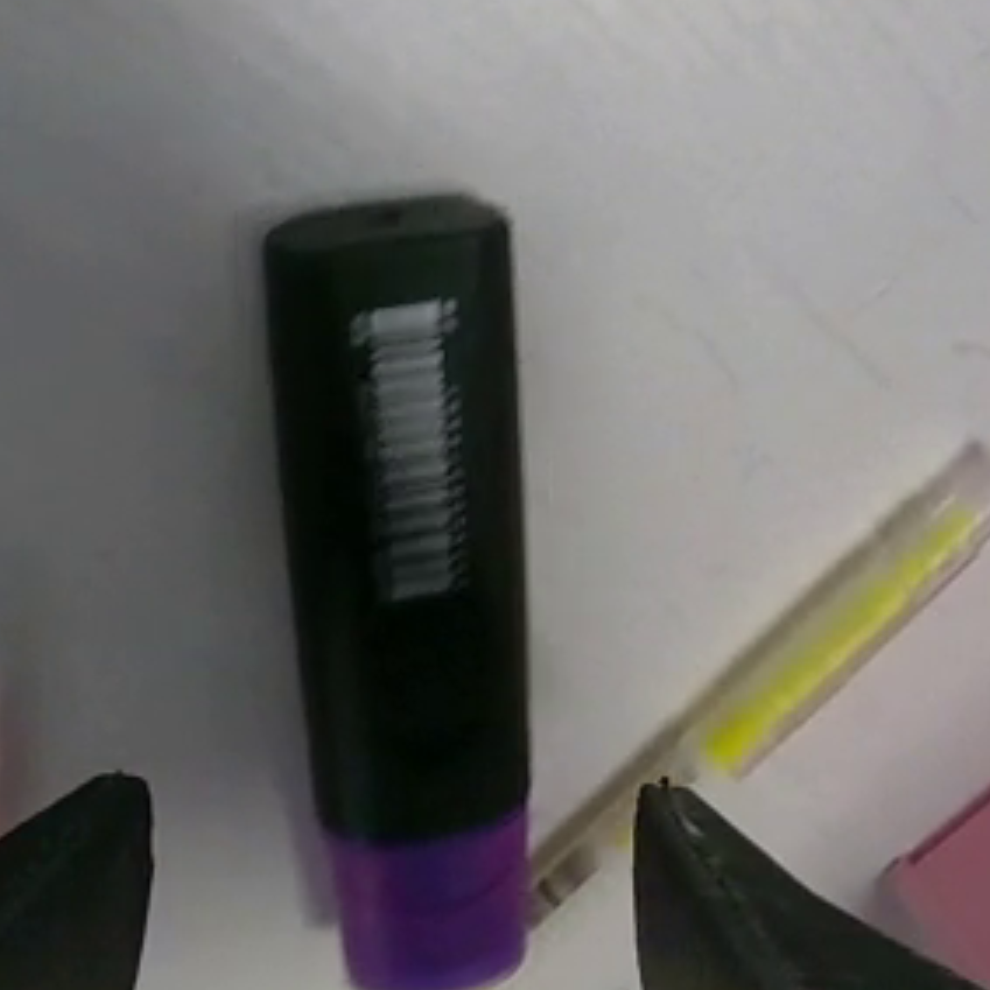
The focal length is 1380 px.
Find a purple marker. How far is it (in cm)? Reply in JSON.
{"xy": [386, 292], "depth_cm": 12.7}
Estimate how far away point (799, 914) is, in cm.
10.3
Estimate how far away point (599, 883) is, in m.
0.206
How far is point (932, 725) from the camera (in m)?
0.201
